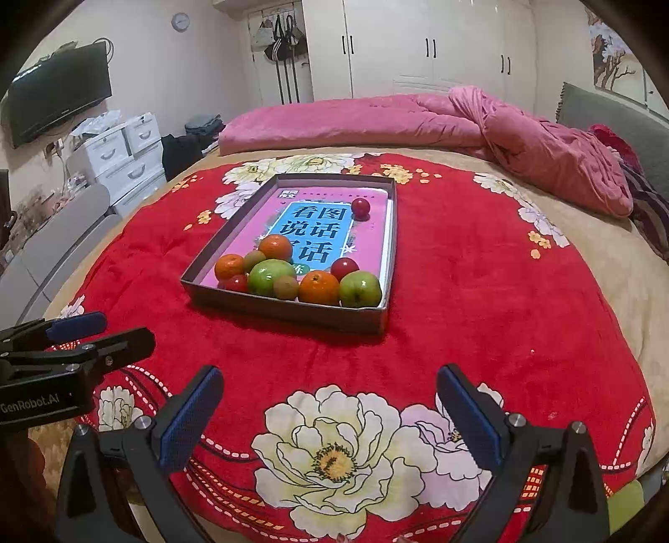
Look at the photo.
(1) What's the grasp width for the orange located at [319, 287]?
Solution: 3.6 cm
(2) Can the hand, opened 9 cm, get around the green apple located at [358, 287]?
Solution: Yes
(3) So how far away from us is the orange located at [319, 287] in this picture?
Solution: 22.8 cm
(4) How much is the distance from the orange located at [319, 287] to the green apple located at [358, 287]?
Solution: 3.6 cm
